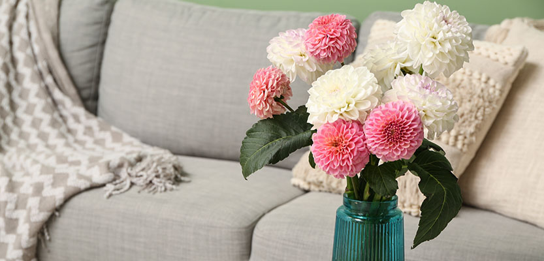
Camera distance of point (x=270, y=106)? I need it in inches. Approximately 53.0 in
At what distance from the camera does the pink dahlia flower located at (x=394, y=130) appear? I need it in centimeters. Approximately 119.8 cm
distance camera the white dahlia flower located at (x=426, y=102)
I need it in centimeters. Approximately 122.0 cm
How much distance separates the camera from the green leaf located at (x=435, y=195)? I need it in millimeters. Approximately 1296 mm
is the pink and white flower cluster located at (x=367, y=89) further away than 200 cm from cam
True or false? False
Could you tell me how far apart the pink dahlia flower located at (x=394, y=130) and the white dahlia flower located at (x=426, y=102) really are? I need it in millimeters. Approximately 67 mm
